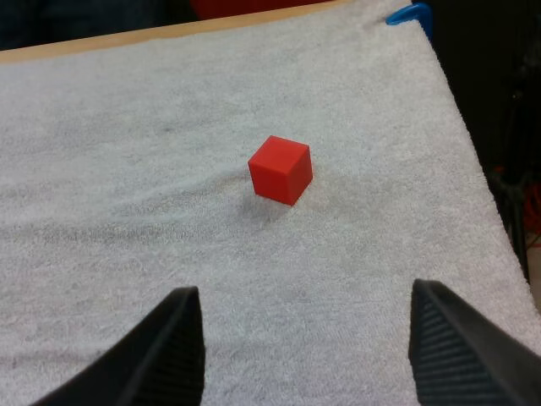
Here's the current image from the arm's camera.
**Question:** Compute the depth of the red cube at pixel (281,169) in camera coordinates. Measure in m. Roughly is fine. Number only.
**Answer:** 0.42

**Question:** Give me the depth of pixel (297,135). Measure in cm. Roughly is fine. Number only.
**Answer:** 50

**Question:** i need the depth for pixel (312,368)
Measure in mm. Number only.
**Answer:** 342

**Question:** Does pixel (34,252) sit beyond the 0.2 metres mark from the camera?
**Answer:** yes

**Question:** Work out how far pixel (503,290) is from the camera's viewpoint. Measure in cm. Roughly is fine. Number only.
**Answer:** 36

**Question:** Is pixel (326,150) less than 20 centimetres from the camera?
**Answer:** no

